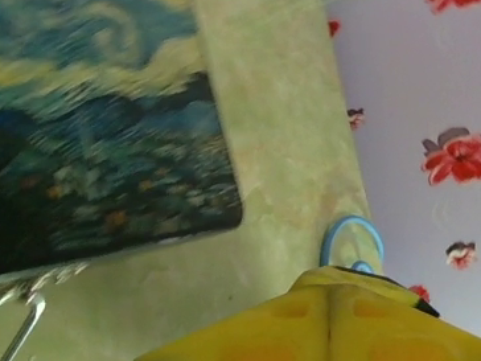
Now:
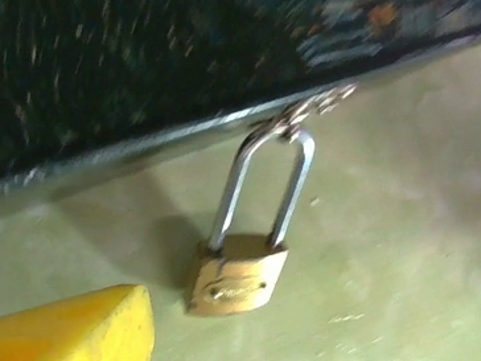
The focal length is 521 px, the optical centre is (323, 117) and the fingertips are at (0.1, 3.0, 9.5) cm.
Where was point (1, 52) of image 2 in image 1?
out of view
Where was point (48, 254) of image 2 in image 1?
out of view
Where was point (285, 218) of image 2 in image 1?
out of view
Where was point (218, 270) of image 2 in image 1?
out of view
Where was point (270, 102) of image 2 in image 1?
[20, 273]
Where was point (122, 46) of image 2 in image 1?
out of view
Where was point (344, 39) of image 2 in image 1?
[84, 232]
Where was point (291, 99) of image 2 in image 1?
[36, 272]
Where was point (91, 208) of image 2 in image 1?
out of view
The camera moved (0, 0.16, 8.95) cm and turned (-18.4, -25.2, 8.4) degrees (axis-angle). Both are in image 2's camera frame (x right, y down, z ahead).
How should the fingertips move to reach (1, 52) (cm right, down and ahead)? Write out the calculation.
Same point in image 1: out of view, so can't triangulate
Depth by eye ≈ 8.7 cm
Right of the camera = (x − centre x) × depth ÷ focal length = (1 − 323) × 8.7 ÷ 521 = -5.4 cm
Down from the camera = (y − centre y) × depth ÷ focal length = (52 − 117) × 8.7 ÷ 521 = -1.1 cm
From the fingertips = (right, down, depth) − fingertips = (-5.4, -1.1, 8.7) − (0.1, 3.0, 9.5) = (-5.5, -4.1, -0.8) cm
Between the fingers? no
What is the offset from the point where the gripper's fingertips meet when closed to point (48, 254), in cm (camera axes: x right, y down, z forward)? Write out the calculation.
Same point in image 1: out of view, so can't triangulate
Depth by eye ≈ 15.7 cm
Right of the camera = (x − centre x) × depth ÷ focal length = (48 − 323) × 15.7 ÷ 521 = -8.3 cm
Down from the camera = (y − centre y) × depth ÷ focal length = (254 − 117) × 15.7 ÷ 521 = 4.1 cm
From the fingertips = (right, down, depth) − fingertips = (-8.3, 4.1, 15.7) − (0.1, 3.0, 9.5) = (-8.4, 1.1, 6.2) cm
Between the fingers? no
